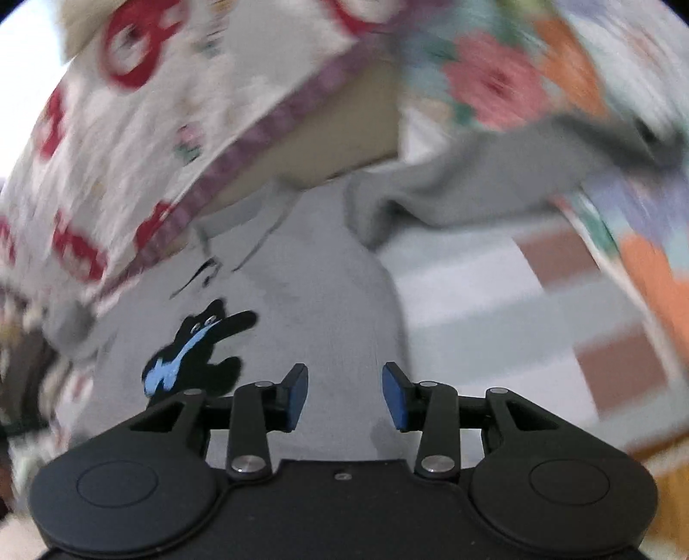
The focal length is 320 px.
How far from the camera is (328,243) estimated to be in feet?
1.278

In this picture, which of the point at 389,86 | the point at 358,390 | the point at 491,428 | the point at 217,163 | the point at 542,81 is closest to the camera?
the point at 491,428

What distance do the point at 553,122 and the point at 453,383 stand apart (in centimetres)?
34.8

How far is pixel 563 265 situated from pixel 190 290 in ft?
1.626

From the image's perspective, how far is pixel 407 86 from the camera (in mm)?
413

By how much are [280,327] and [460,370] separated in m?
0.183

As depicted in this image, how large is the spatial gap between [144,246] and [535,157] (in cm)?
79.9

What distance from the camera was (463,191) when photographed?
0.343 m

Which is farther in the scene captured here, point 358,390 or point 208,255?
point 208,255

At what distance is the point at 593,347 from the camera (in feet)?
0.580

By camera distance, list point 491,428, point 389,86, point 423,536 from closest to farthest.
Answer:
point 423,536
point 491,428
point 389,86

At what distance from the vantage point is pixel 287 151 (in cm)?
51.6

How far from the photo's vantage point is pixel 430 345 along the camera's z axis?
0.245 m

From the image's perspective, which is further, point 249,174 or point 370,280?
point 249,174

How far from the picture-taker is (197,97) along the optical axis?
17.36 inches

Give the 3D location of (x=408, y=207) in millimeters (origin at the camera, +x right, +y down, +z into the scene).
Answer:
(76, -106, 347)

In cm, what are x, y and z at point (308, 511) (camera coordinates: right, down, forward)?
(-0.6, 3.5, 4.6)

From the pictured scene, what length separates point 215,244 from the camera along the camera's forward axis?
22.42 inches

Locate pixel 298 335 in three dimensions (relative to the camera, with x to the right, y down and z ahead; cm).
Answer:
(-4.1, 3.3, 30.4)

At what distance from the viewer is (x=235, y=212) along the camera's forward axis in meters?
0.588

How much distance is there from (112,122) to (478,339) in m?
0.732

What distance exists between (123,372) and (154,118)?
1.512 ft

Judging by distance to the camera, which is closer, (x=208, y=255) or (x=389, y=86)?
(x=389, y=86)
